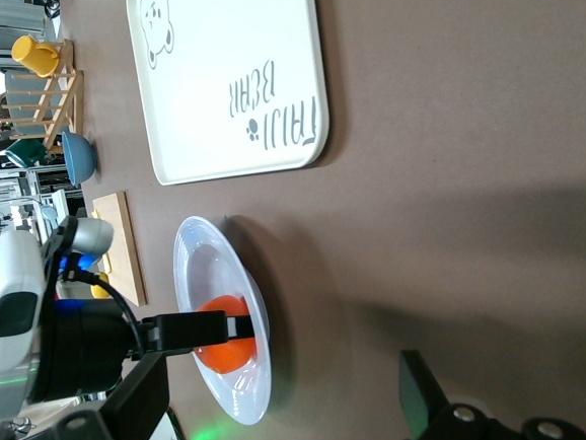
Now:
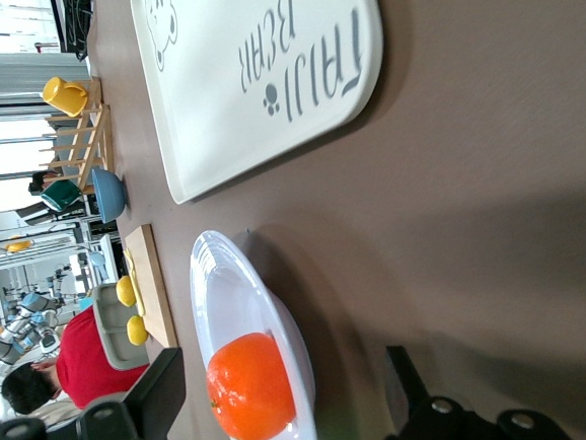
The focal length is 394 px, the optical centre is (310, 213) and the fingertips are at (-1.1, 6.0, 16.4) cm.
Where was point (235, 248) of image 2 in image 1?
[219, 232]
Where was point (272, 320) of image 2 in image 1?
[244, 287]
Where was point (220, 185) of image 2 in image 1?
[204, 180]
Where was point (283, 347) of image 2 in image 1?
[251, 305]
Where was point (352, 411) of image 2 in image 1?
[294, 349]
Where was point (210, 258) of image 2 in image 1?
[194, 237]
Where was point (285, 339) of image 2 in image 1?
[253, 300]
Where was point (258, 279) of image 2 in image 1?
[235, 258]
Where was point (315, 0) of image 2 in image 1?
[290, 79]
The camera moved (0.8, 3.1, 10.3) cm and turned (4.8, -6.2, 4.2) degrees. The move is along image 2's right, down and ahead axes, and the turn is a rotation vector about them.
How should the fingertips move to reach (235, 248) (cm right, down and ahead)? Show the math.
In image 1: (219, 232)
Lens distortion: small
Corrected for the turn = (219, 232) rotated by (-4.8, 6.2, -4.2) degrees = (265, 270)
Disparity in x = 265 − 235 = 30 px
Pixels from centre = 265 − 310 = -45 px
Depth = (focal length × move right − pixels from centre × move ahead) / disparity = (394 × 0.8 − (-45) × 10.3) / 30 = (315.2 − (-463.5)) / 30 = 778.7 / 30 = 26.0 cm
Right of the camera = (x − centre x) × depth / focal length = (235 − 310) × 26.0 / 394 = -4.9 cm
Down from the camera = (y − centre y) × depth / focal length = (248 − 213) × 26.0 / 394 = 2.3 cm
Offset = (right, down, depth) − fingertips = (-4.9, 2.3, 26.0) − (-1.1, 6.0, 16.4) = (-3.8, -3.7, 9.6) cm
Is that point where the fingertips would close? no
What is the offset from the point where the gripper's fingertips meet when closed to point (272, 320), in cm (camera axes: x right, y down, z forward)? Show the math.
In image 1: (244, 287)
Lens distortion: small
Corrected for the turn = (244, 287) rotated by (-4.8, 6.2, -4.2) degrees = (293, 324)
Disparity in x = 293 − 272 = 21 px
Pixels from centre = 293 − 310 = -17 px
Depth = (focal length × move right − pixels from centre × move ahead) / disparity = (394 × 0.8 − (-17) × 10.3) / 21 = (315.2 − (-175.1)) / 21 = 490.3 / 21 = 23.3 cm
Right of the camera = (x − centre x) × depth / focal length = (272 − 310) × 23.3 / 394 = -2.2 cm
Down from the camera = (y − centre y) × depth / focal length = (320 − 213) × 23.3 / 394 = 6.3 cm
Offset = (right, down, depth) − fingertips = (-2.2, 6.3, 23.3) − (-1.1, 6.0, 16.4) = (-1.1, 0.3, 6.9) cm
Is that point where the fingertips would close? no
